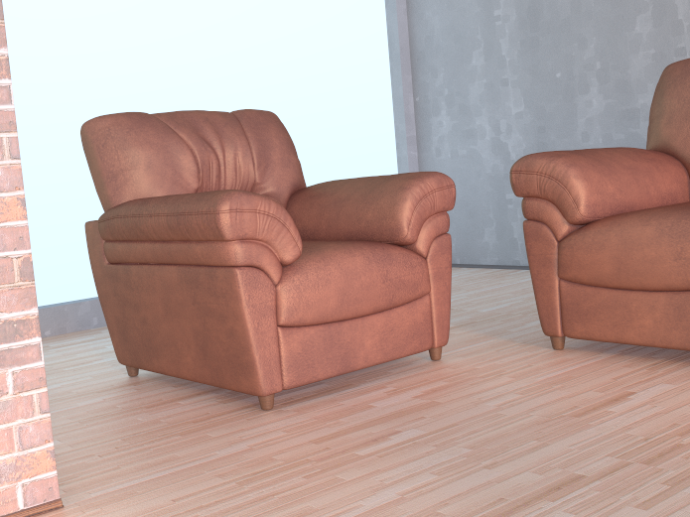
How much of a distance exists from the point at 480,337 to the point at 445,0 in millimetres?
2786

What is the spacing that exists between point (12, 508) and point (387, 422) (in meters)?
0.94

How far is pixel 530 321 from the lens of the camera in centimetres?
352

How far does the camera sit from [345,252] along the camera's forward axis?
104 inches

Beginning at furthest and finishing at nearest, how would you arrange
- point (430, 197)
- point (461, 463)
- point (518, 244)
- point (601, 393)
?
point (518, 244) → point (430, 197) → point (601, 393) → point (461, 463)

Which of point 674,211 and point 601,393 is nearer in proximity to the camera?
point 601,393

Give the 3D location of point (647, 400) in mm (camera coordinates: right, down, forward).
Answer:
(772, 363, 2289)

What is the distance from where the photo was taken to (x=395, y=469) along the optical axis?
1903 millimetres

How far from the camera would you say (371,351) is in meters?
2.69

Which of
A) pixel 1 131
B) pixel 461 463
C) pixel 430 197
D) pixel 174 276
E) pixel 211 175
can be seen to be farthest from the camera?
pixel 211 175

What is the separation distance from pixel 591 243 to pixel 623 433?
0.85 m

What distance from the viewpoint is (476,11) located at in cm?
518

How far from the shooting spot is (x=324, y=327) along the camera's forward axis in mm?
2569

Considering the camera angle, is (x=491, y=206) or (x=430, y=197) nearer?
(x=430, y=197)

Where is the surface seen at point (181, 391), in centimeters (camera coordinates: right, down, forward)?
(-52, 42, 278)

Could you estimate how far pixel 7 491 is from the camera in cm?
174

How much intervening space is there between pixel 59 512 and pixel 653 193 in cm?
218

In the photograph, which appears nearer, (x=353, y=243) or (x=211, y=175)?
(x=353, y=243)

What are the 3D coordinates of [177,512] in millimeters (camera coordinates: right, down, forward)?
(-335, 508, 1744)

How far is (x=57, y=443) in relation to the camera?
2.30 metres

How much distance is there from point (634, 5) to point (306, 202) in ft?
7.50

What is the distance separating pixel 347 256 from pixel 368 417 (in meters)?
0.52

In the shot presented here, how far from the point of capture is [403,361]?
296 cm
